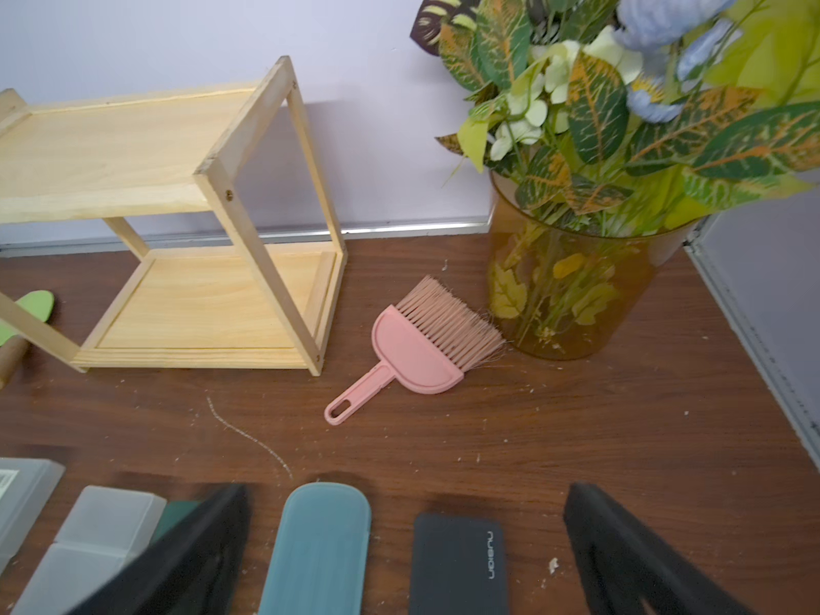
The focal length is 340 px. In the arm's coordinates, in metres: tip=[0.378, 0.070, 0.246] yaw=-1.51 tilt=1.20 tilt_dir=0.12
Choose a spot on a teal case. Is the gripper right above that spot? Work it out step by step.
Teal case: pixel (321, 544)
Spot straight below the gripper: (432, 590)
Offset right in the image ≈ -0.088 m
Offset up in the image ≈ 0.028 m
Image right, in the arm's axes = (cos(yaw), sin(yaw)) = (cos(-1.51), sin(-1.51)) = (0.061, -0.998)
Image up, in the arm's axes = (-sin(yaw), cos(yaw)) = (0.998, 0.061)
Move = offset right × image right + offset up × image up = -0.088 × (0.061, -0.998) + 0.028 × (0.998, 0.061) = (0.023, 0.090) m
Target = tip + move = (0.378, 0.070) + (0.023, 0.090) = (0.401, 0.160) m
Distance to move = √(0.023² + 0.090²) = 0.093 m
Lined up (within 0.02 m)? 0.093 ≥ 0.02, so no
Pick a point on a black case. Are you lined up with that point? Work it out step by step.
Black case: pixel (457, 564)
Spot straight below the gripper: (432, 590)
Offset right in the image ≈ 0.020 m
Offset up in the image ≈ 0.014 m
Image right, in the arm's axes = (cos(yaw), sin(yaw)) = (cos(-1.51), sin(-1.51)) = (0.061, -0.998)
Image up, in the arm's axes = (-sin(yaw), cos(yaw)) = (0.998, 0.061)
Move = offset right × image right + offset up × image up = 0.020 × (0.061, -0.998) + 0.014 × (0.998, 0.061) = (0.015, -0.019) m
Target = tip + move = (0.378, 0.070) + (0.015, -0.019) = (0.393, 0.051) m
Distance to move = √(0.015² + (-0.019)²) = 0.024 m
Lined up (within 0.02 m)? 0.024 ≥ 0.02, so no
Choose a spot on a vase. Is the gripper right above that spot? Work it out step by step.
Vase: pixel (572, 298)
Spot straight below the gripper: (432, 590)
Offset right in the image ≈ 0.136 m
Offset up in the image ≈ 0.179 m
Image right, in the arm's axes = (cos(yaw), sin(yaw)) = (cos(-1.51), sin(-1.51)) = (0.061, -0.998)
Image up, in the arm's axes = (-sin(yaw), cos(yaw)) = (0.998, 0.061)
Move = offset right × image right + offset up × image up = 0.136 × (0.061, -0.998) + 0.179 × (0.998, 0.061) = (0.187, -0.125) m
Target = tip + move = (0.378, 0.070) + (0.187, -0.125) = (0.565, -0.055) m
Distance to move = √(0.187² + (-0.125)²) = 0.225 m
Lined up (within 0.02 m)? 0.225 ≥ 0.02, so no
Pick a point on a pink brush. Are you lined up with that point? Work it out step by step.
Pink brush: pixel (417, 346)
Spot straight below the gripper: (432, 590)
Offset right in the image ≈ -0.001 m
Offset up in the image ≈ 0.207 m
Image right, in the arm's axes = (cos(yaw), sin(yaw)) = (cos(-1.51), sin(-1.51)) = (0.061, -0.998)
Image up, in the arm's axes = (-sin(yaw), cos(yaw)) = (0.998, 0.061)
Move = offset right × image right + offset up × image up = -0.001 × (0.061, -0.998) + 0.207 × (0.998, 0.061) = (0.207, 0.014) m
Target = tip + move = (0.378, 0.070) + (0.207, 0.014) = (0.585, 0.084) m
Distance to move = √(0.207² + 0.014²) = 0.207 m
Lined up (within 0.02 m)? 0.207 ≥ 0.02, so no
